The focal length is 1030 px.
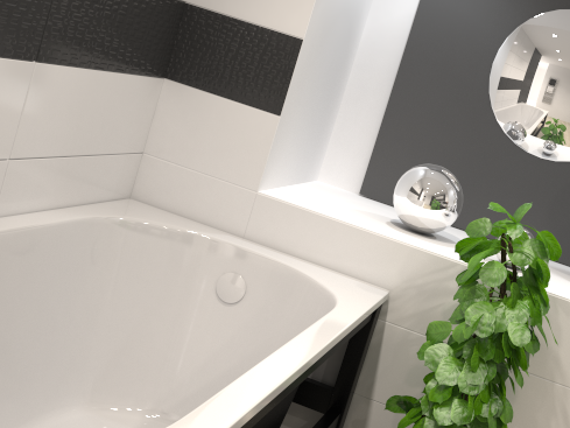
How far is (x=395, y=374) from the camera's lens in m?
3.58

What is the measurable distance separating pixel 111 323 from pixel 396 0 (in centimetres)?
184

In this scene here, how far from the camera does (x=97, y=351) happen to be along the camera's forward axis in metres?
3.46

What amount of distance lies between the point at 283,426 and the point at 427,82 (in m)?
1.55

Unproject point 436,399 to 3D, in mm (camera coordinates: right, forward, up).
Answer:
(464, 3145, -567)

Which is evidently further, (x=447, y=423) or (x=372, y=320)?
(x=372, y=320)

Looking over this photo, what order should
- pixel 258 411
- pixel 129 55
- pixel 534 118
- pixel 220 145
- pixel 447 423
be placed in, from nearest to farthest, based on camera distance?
pixel 258 411
pixel 447 423
pixel 129 55
pixel 220 145
pixel 534 118

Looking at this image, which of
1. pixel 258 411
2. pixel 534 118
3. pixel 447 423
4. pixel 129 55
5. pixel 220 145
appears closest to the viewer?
pixel 258 411

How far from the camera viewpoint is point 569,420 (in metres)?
3.42

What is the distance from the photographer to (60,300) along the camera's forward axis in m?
3.24

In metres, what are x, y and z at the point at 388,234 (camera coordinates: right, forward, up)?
(0.36, 3.59, -0.07)

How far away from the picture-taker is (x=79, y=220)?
128 inches

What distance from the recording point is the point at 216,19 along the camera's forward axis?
12.0 ft

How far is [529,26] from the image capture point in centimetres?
413

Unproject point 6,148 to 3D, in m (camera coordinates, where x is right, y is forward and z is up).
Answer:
(-0.76, 2.88, 0.18)

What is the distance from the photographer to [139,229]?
11.4ft

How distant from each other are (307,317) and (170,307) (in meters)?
0.50

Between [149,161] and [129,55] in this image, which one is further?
[149,161]

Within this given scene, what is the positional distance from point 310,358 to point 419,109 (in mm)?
2024

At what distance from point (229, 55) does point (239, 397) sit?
1808 millimetres

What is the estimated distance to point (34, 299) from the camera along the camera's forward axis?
10.1ft

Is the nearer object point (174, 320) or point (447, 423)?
point (447, 423)

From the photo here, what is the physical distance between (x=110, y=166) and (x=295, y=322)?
0.82m
